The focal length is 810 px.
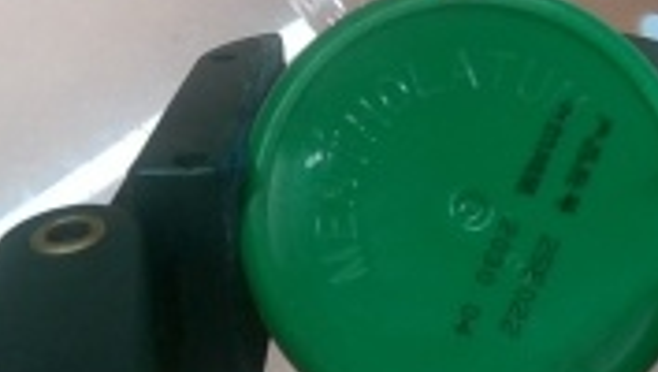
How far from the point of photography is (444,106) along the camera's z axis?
0.078 metres

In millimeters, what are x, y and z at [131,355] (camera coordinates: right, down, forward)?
(-15, 13, 63)

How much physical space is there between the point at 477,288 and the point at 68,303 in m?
0.036

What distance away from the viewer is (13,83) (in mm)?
186

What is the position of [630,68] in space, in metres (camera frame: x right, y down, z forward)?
(0.030, -0.012, 0.077)

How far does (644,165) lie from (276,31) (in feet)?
0.402

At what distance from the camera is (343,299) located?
0.078 meters

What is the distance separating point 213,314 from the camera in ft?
0.267

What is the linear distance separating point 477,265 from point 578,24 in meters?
0.025

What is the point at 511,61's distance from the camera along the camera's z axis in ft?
0.252

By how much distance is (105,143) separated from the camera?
18.2 cm

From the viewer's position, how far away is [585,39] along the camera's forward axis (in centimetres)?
7.6

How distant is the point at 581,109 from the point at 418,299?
2.4 cm

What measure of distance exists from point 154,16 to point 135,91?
0.018 m

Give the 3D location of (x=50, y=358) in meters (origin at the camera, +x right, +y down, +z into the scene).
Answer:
(-0.021, 0.013, 0.063)

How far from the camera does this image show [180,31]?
187 mm

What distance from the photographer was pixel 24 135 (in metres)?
0.183

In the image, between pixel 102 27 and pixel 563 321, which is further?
pixel 102 27

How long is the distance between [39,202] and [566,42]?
135 millimetres

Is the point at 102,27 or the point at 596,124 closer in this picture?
the point at 596,124
